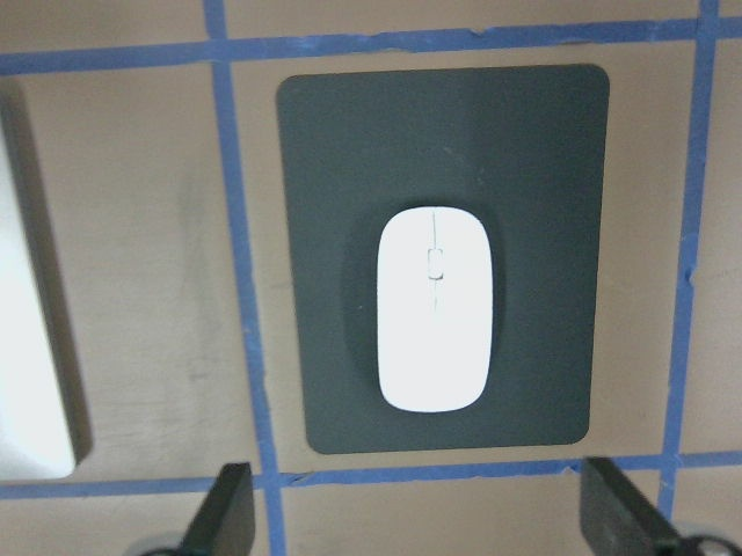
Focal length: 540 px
Prompt: how much do we translate the arm in the plane perpendicular to the gripper's axis to target the mouse at (434, 263)
Report lengths in mm. No need to be exact. Leave out the unit. Use signs: + is right and up.
Response: 18, 53

Prompt: How far must you still advance to be level with the mouse at (434, 263) in mm? No need to be exact. Leave out the unit.
Response: 111

